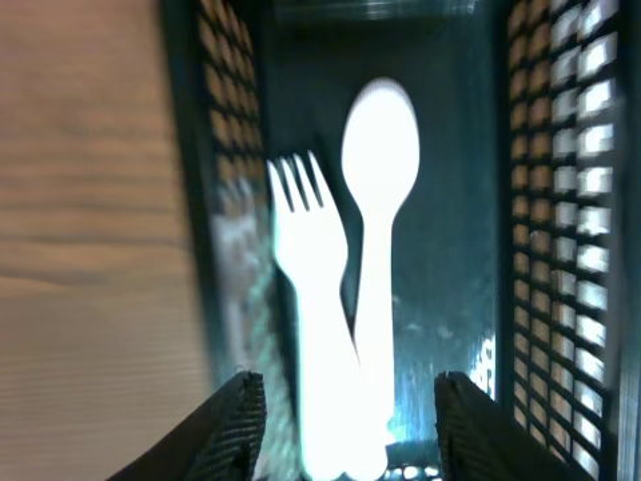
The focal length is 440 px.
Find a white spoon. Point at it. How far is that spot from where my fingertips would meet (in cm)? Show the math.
Where the fingertips would meet: pixel (338, 395), depth ≈ 9.5 cm
White spoon: pixel (382, 134), depth ≈ 19.0 cm
Forward = object depth - fingertip depth = 19.0 - 9.5 = 9.5 cm
Right of the fingertips ≈ 1.8 cm
Down from the fingertips ≈ -8.1 cm
Total distance = √(forward² + right² + down²) = √(9.5² + 1.8² + (-8.1)²) = 12.6 cm
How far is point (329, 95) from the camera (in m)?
0.19
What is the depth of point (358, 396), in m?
0.21
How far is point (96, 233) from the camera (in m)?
0.20
